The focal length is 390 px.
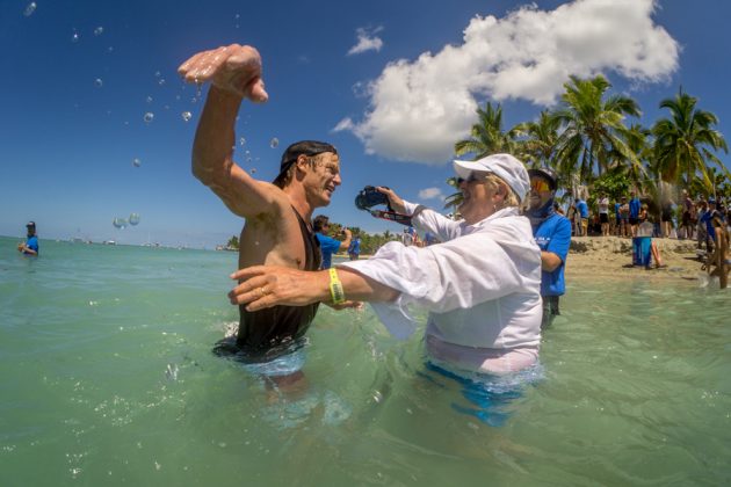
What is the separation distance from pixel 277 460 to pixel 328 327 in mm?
3227

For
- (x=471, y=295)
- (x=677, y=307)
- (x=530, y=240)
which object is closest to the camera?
(x=471, y=295)

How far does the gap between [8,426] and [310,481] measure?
156 centimetres

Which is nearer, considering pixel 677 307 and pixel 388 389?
pixel 388 389

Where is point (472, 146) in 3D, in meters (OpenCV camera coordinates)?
(8.60, -7.76, 31.48)

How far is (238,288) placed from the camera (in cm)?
132

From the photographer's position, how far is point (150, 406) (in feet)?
7.15

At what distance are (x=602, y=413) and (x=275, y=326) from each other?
2035 mm

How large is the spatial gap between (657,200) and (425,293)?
33.6m

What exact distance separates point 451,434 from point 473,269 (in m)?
0.93

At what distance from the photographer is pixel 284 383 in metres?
2.34

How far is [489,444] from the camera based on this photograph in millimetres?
1892

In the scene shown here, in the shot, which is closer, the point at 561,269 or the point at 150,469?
the point at 150,469

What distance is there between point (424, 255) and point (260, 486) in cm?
110

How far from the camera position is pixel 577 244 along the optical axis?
1703 centimetres

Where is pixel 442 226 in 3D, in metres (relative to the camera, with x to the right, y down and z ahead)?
(0.66, -0.14, 3.34)

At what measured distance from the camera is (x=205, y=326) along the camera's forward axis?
4.88 meters

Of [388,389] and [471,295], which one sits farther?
[388,389]

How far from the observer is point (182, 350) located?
350 centimetres

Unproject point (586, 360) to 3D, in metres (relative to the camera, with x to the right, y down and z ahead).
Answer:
(1.97, 1.04, 3.51)

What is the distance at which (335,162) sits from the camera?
8.90 ft

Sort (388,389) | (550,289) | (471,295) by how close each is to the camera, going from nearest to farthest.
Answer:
(471,295) → (388,389) → (550,289)

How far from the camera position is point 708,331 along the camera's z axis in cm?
478
